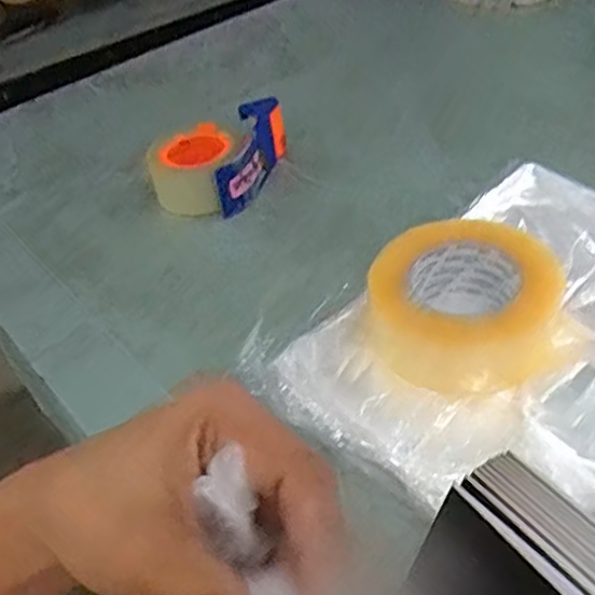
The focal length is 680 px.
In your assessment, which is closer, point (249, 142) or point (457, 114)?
point (249, 142)

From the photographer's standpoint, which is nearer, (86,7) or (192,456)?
(192,456)

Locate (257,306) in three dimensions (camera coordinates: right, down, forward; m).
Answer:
(-0.034, 0.008, 0.577)

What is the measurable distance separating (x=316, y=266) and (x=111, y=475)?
17.72 inches

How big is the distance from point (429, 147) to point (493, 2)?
0.448 metres

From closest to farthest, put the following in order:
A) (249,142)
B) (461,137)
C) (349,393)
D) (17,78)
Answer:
(349,393) < (249,142) < (461,137) < (17,78)

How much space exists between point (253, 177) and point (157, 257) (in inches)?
5.27

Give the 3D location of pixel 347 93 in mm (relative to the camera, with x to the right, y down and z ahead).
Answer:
(67, -274, 929)

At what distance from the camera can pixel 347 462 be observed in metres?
0.444

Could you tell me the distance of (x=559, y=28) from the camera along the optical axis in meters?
0.991

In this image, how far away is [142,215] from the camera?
2.405ft

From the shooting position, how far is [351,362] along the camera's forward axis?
50.0cm

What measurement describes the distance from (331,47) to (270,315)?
2.050 feet

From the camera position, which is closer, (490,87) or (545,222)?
(545,222)

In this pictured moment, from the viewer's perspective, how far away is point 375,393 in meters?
0.479

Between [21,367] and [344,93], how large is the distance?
1.847ft

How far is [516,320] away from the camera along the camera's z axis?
0.475 meters

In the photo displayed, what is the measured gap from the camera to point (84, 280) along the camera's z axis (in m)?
0.652

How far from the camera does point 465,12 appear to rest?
1.065m

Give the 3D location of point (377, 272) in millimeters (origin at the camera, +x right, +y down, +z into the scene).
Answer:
(59, -19, 504)

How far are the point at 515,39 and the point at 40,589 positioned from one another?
957mm

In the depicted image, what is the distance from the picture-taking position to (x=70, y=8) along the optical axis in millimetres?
1709

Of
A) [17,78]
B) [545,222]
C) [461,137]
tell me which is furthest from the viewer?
[17,78]
